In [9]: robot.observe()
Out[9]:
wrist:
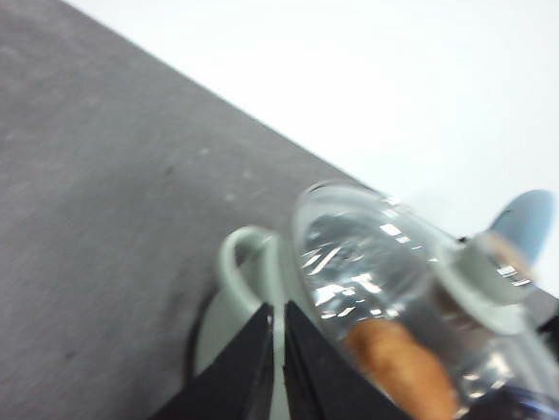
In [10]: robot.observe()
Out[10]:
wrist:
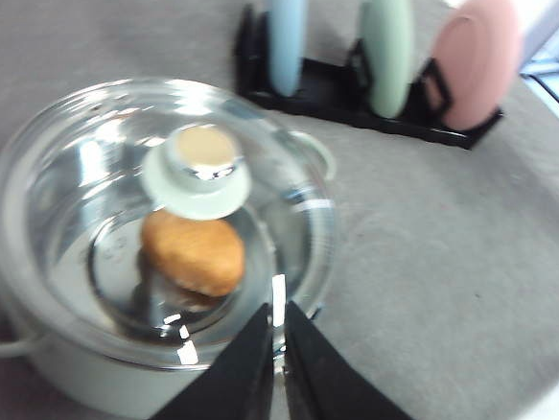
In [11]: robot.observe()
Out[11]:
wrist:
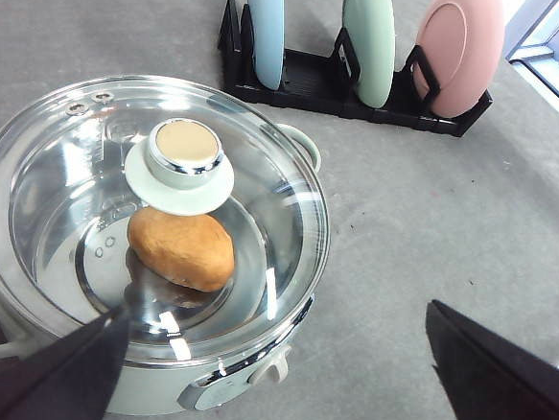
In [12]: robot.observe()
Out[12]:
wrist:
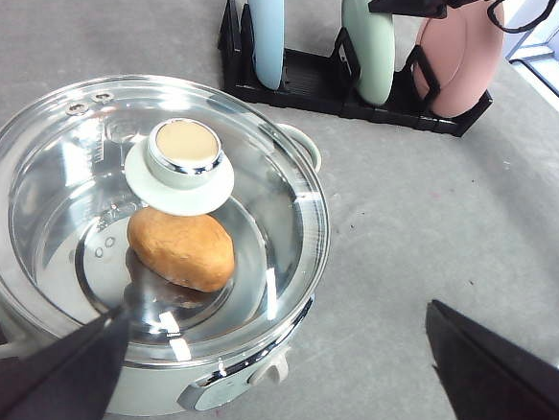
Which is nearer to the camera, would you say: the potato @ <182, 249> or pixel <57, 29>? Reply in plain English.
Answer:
The potato @ <182, 249>, I think.
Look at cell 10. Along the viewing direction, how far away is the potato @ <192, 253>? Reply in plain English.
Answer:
I'd estimate 0.341 meters.
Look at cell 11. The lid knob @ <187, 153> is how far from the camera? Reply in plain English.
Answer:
Approximately 0.271 meters.
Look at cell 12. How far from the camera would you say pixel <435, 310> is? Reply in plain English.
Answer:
Roughly 0.120 meters.
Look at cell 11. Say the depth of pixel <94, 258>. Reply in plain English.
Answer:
I'd say 0.392 meters.
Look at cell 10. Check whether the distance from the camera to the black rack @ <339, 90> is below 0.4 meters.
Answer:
No
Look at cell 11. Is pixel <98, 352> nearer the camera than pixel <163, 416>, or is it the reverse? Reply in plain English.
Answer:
Pixel <98, 352>, I think.
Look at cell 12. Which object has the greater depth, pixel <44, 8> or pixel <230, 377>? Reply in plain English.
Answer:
pixel <44, 8>
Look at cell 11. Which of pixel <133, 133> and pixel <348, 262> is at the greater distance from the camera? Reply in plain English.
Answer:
Pixel <348, 262> is farther.
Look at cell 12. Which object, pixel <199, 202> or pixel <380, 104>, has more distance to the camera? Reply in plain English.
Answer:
It would be pixel <380, 104>.
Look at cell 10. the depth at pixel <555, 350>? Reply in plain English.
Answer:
Close to 0.539 meters.
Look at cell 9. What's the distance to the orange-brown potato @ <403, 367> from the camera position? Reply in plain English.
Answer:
I'd estimate 0.296 meters.
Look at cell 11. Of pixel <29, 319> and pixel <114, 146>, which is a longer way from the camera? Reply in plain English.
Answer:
Pixel <114, 146> sits farther back.
